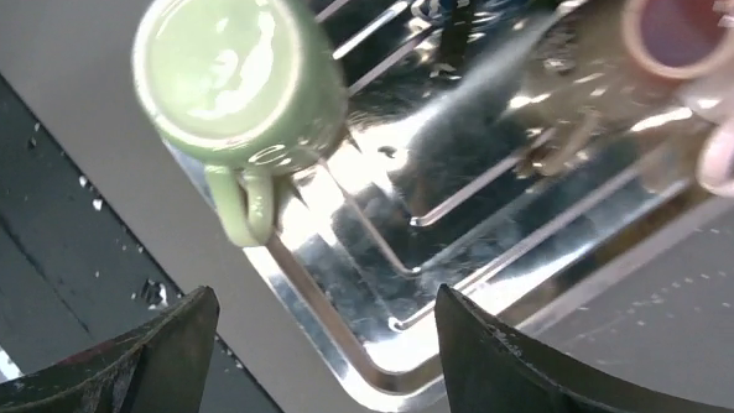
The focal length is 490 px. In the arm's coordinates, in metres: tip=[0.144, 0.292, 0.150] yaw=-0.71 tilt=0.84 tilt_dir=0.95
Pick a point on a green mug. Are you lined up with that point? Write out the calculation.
Green mug: pixel (240, 85)
Spot straight below the gripper: (353, 259)
Offset right in the picture ≈ -0.040 m
Offset up in the picture ≈ 0.077 m
Picture right, in the arm's axes = (cos(yaw), sin(yaw)) = (cos(-0.71), sin(-0.71)) = (0.758, -0.652)
Picture up, in the arm's axes = (-sin(yaw), cos(yaw)) = (0.652, 0.758)
Move = offset right × picture right + offset up × picture up = -0.040 × (0.758, -0.652) + 0.077 × (0.652, 0.758) = (0.020, 0.084) m
Target = tip + move = (0.144, 0.292) + (0.020, 0.084) = (0.164, 0.376) m
Distance to move = √(0.020² + 0.084²) = 0.086 m
Lined up (within 0.02 m)? 0.086 ≥ 0.02, so no
